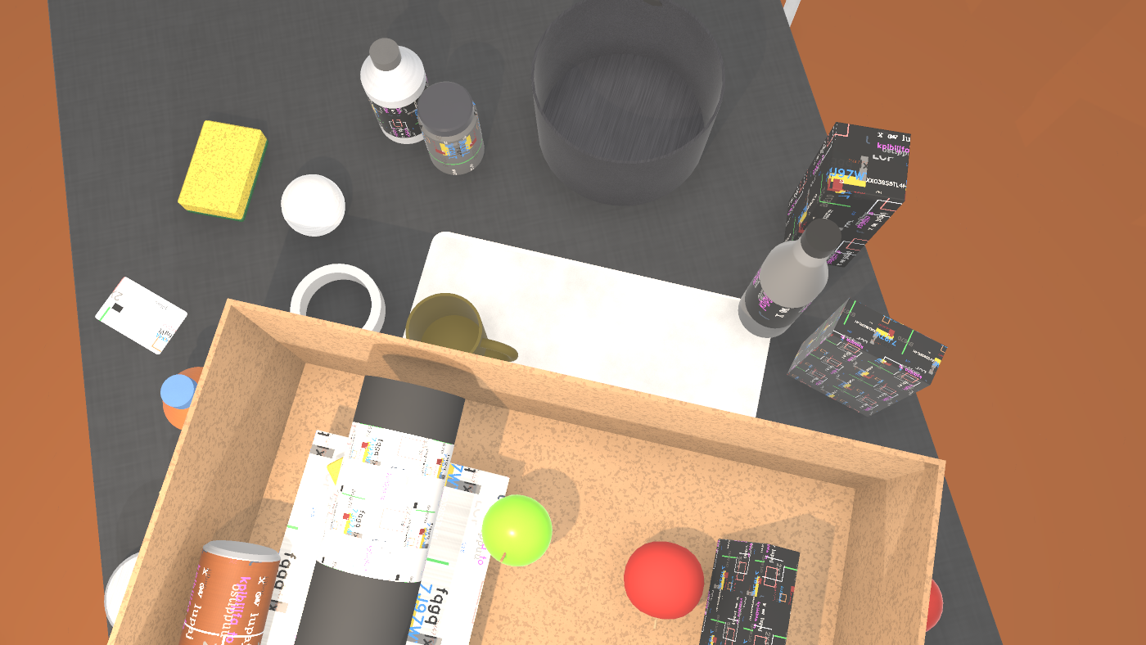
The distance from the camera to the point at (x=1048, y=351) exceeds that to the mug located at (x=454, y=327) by 83.8 centimeters.
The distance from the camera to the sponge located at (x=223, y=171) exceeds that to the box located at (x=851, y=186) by 17.5 centimeters.
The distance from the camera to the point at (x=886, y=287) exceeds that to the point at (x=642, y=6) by 87.1 centimeters.
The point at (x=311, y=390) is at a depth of 94.6 centimeters.
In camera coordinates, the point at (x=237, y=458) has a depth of 82.9 centimeters.
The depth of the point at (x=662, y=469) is 92.5 centimeters.
